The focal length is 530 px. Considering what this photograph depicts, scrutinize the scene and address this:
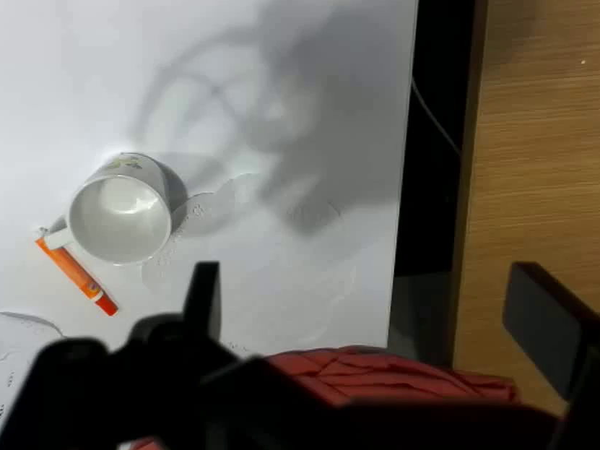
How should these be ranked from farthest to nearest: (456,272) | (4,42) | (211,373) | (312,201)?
1. (456,272)
2. (312,201)
3. (4,42)
4. (211,373)

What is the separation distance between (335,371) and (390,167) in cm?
25.8

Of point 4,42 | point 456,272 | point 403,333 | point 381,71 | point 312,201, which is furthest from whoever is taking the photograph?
point 403,333

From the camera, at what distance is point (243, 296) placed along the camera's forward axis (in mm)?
650

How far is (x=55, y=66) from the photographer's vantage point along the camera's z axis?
493 mm

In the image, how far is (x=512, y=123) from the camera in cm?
61.0

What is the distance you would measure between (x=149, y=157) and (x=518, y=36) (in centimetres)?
40.5

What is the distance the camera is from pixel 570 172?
2.141 feet

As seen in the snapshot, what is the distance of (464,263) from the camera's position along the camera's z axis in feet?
2.249

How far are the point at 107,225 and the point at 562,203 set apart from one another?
0.535 metres

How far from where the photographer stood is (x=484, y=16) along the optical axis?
557 millimetres

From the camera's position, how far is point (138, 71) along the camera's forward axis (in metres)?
0.510

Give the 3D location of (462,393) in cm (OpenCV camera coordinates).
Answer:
(21.0, 21.9, 71.0)

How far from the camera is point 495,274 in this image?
0.702 meters

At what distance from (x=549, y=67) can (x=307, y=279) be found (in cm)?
35.6

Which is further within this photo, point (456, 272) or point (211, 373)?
point (456, 272)

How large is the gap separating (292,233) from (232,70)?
0.200 m

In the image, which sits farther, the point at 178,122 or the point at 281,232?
the point at 281,232

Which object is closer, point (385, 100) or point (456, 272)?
point (385, 100)

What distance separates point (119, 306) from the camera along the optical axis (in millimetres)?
627

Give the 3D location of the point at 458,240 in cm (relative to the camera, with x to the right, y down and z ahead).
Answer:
(19.9, 2.0, 68.5)

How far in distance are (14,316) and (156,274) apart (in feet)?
0.569

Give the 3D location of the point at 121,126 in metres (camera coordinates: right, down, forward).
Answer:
(-0.183, -0.101, 0.531)
